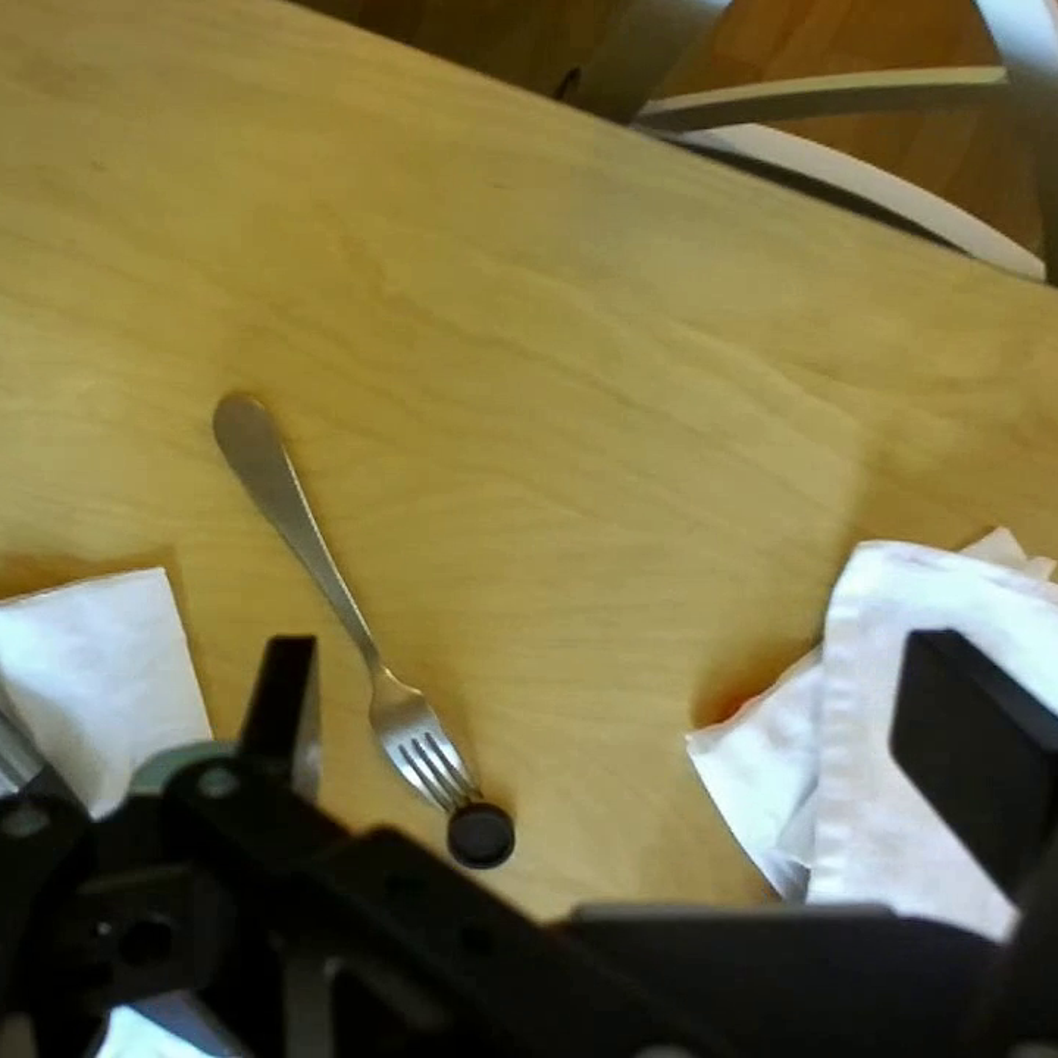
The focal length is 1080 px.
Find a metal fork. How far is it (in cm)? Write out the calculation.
Pixel: (401, 717)
Edge pixels: (223, 398), (454, 811)
Size in pixels = √((454 - 223)² + (811 - 398)²) = 473 px
True size ≈ 20.9 cm
Distance = focal length × true size / size in pixels = 1080 × 20.9 / 473 = 47.7 cm
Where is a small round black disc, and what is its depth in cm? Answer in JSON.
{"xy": [481, 832], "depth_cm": 48.8}
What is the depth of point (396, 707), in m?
0.458
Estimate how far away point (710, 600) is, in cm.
45.5
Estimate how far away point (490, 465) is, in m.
0.441
